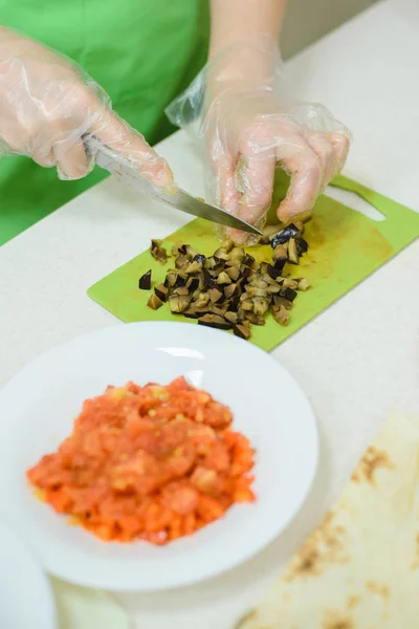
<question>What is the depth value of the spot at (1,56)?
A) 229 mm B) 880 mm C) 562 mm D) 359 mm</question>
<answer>B) 880 mm</answer>
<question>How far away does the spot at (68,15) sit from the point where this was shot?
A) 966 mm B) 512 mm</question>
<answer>A) 966 mm</answer>
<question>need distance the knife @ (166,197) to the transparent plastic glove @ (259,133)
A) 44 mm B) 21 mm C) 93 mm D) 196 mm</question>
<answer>C) 93 mm</answer>
